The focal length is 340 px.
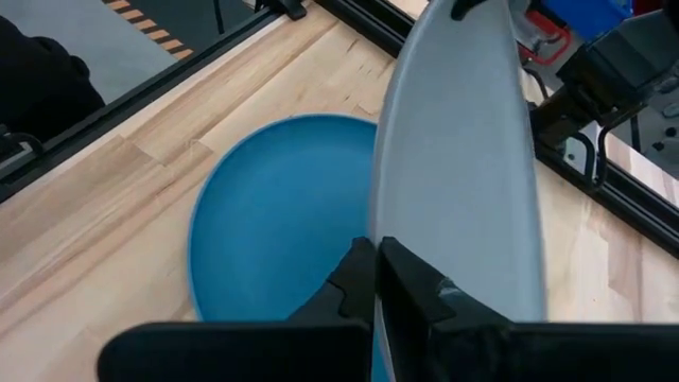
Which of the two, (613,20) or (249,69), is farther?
(613,20)

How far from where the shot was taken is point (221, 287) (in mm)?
238

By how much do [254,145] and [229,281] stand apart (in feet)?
0.38

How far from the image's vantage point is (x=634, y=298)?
1.285 ft

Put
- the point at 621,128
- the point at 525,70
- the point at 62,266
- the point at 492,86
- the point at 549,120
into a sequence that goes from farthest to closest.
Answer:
the point at 621,128, the point at 525,70, the point at 549,120, the point at 62,266, the point at 492,86

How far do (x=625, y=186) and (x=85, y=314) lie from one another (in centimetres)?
62.1

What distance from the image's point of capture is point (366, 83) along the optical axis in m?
0.41

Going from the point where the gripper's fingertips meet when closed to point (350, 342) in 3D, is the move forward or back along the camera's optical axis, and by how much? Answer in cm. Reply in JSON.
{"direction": "back", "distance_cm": 7.5}

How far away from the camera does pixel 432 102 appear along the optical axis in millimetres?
151

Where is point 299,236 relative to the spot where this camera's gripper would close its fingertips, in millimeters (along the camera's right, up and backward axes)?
(-44, -17, -171)

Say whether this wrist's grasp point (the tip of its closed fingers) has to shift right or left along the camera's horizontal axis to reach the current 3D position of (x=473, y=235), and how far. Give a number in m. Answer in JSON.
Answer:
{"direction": "right", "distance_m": 0.053}

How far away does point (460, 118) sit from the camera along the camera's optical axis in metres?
0.17

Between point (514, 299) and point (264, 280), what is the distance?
166 mm

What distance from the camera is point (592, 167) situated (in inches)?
17.37

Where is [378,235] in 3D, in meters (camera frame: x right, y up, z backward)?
(0.011, -0.012, -0.102)

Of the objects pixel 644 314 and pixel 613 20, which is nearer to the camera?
pixel 644 314

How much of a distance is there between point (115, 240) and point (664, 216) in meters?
0.65

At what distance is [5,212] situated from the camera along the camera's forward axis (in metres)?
0.22

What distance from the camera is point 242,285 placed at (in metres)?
0.24

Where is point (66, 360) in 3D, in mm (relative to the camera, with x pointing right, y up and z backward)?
(-160, -97, -197)

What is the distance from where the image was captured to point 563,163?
446 millimetres

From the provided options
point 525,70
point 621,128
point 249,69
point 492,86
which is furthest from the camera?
point 621,128

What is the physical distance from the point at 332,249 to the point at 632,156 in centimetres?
56.1

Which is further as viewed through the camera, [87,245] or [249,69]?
[249,69]

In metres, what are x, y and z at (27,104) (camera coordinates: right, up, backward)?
(-0.438, 0.124, -0.471)

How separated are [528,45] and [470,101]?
246.7cm

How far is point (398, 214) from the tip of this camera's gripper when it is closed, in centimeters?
2.5
